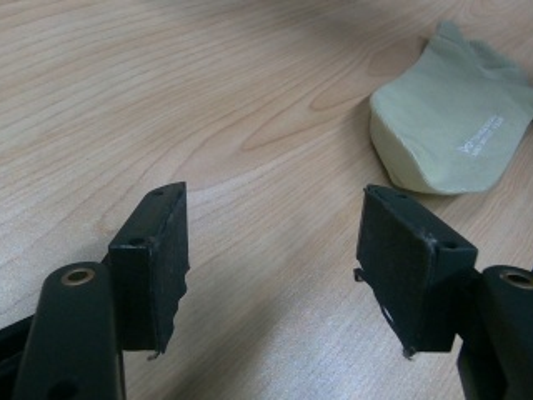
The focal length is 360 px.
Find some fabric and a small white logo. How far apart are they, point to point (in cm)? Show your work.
Fabric: at (453, 112), depth ≈ 21.3 cm
Small white logo: at (473, 145), depth ≈ 19.5 cm
Difference across the image ≈ 2.2 cm
Depth difference = 21.3 - 19.5 = 1.8 cm
Total distance = √(difference across the image² + depth difference²) = √(2.2² + 1.8²) = 2.8 cm
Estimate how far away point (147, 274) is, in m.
0.068
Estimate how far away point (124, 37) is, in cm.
17.3
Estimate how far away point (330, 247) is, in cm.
14.1
